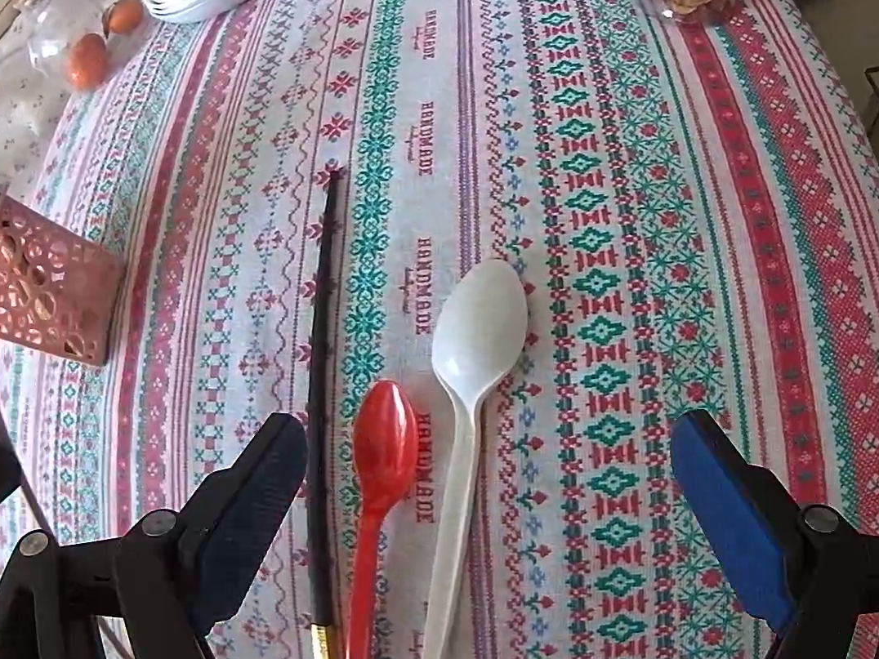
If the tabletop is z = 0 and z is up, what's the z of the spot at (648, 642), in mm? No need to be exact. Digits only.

0

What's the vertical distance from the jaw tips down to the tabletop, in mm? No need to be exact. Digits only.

43

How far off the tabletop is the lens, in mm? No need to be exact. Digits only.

174

